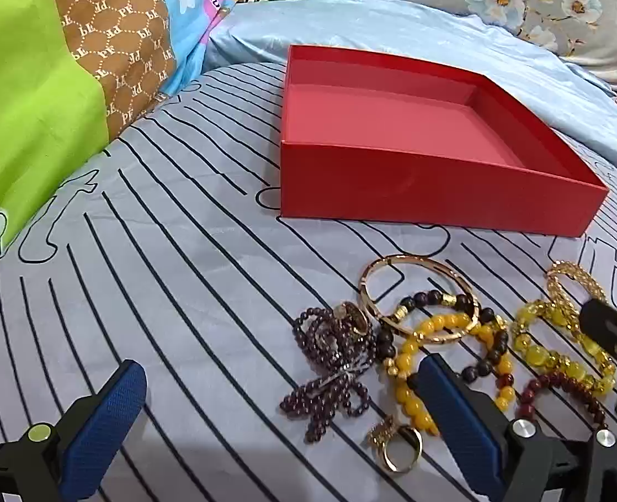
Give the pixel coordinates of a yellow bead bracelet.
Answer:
(416, 360)

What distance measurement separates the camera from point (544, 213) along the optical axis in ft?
0.628

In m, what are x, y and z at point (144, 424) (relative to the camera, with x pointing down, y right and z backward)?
(0.070, -0.064, -0.111)

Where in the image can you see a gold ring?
(400, 450)

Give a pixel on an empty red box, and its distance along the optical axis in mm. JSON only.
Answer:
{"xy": [432, 195], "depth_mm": 183}

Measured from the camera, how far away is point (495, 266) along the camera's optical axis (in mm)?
184

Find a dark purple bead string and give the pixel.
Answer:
[329,370]

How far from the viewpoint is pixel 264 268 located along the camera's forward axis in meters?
0.171

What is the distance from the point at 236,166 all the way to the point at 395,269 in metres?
0.131

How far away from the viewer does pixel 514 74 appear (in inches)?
18.02

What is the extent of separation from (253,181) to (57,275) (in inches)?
5.41

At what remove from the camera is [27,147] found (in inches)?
7.22

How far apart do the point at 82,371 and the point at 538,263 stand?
0.269 metres

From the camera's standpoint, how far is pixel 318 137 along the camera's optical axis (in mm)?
265

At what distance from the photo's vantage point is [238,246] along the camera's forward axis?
180 millimetres

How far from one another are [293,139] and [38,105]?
0.216 m

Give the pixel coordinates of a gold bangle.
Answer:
(416, 293)

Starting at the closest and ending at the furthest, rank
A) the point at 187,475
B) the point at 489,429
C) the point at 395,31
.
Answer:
the point at 489,429
the point at 187,475
the point at 395,31

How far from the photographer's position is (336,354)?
0.434ft

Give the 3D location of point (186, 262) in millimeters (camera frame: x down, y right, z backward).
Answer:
(6, -63, -169)

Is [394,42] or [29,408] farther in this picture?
[394,42]

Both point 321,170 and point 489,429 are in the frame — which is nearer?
point 489,429
